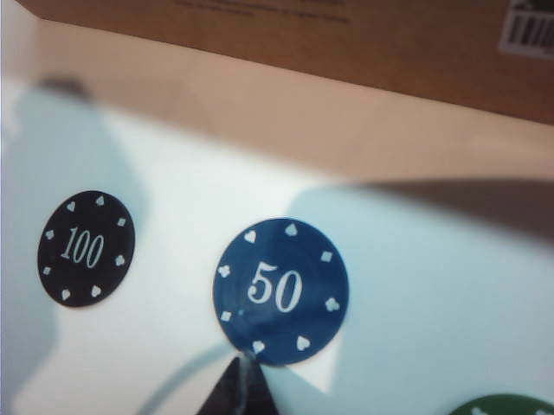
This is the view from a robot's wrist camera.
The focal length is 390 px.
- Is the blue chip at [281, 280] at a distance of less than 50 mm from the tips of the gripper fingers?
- yes
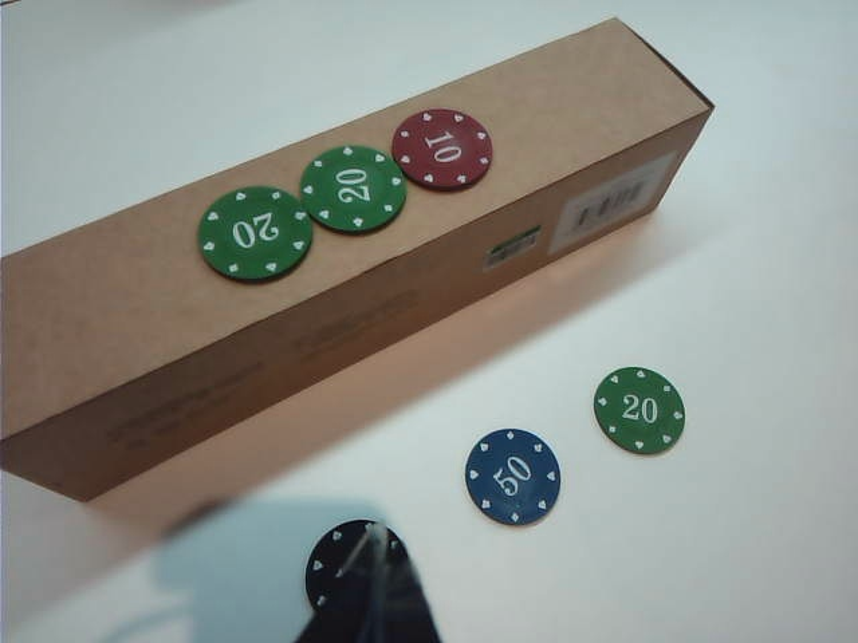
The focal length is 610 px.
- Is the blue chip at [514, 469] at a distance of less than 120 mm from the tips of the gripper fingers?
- no
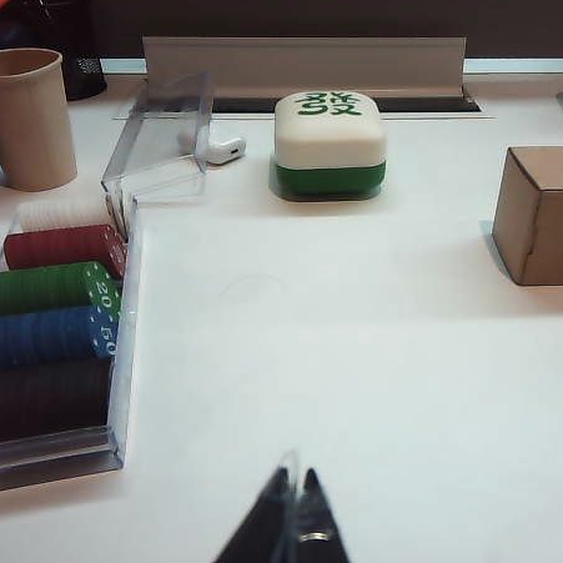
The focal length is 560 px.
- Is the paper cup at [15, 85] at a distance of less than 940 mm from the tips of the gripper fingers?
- yes
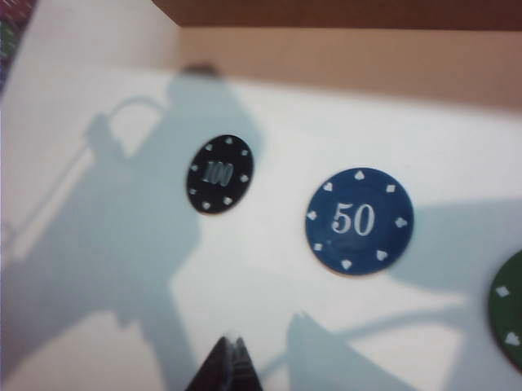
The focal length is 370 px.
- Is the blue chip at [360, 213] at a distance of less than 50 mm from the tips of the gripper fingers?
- no
